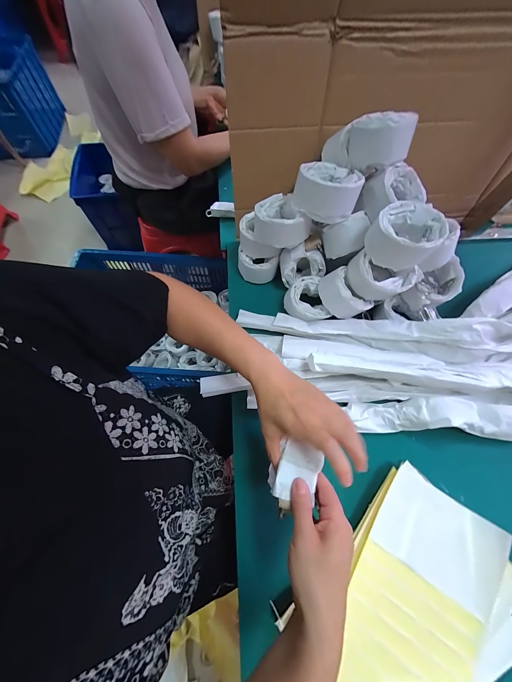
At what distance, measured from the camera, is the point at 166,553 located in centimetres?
21.0

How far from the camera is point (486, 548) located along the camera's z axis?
0.337m

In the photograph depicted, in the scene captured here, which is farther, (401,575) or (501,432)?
(501,432)

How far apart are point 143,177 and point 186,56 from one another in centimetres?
99.6

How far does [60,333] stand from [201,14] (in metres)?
1.290

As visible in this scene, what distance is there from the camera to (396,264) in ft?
1.192

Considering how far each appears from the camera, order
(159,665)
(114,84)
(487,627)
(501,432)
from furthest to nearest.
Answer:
(114,84)
(501,432)
(487,627)
(159,665)

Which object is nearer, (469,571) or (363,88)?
(469,571)

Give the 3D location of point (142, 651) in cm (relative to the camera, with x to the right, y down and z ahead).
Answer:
(-8.4, 23.0, 17.7)

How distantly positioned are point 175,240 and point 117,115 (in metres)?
0.389

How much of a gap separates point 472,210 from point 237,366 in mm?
730

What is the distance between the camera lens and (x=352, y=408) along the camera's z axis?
0.411m

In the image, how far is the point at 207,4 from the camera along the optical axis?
2.582 ft

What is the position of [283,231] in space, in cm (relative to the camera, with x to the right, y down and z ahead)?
(4.5, -18.2, 39.8)

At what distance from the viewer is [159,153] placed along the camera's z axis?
2.149 ft

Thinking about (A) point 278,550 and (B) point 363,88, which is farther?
(B) point 363,88

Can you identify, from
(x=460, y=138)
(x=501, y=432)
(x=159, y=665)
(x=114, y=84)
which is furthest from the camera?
(x=114, y=84)

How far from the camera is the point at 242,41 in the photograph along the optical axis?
34.2 cm

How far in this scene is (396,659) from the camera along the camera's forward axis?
0.296 metres

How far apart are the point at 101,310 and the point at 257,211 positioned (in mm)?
304

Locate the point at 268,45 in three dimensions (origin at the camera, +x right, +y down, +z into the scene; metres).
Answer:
(0.018, -0.433, 0.350)

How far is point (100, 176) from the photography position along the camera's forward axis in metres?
1.515

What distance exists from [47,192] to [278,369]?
2524 millimetres
